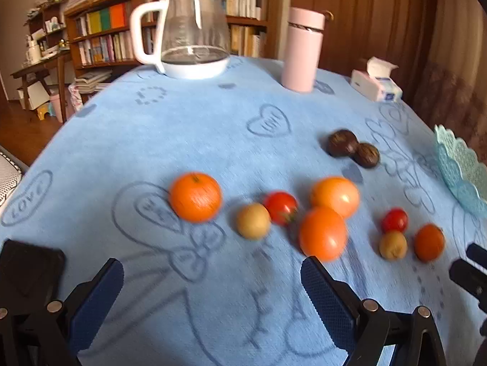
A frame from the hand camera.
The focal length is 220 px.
In a swap of the mandarin seen at (195,196) and the orange tomato seen at (322,233), is the orange tomato seen at (322,233)'s trip across the image toward the left or right?
A) left
B) right
Answer:
A
To keep the orange tomato seen at (322,233) from colliding with the mandarin seen at (195,196), which sideways direction in the image should it not be moved, right or left?
A) right
B) left
Answer:
B
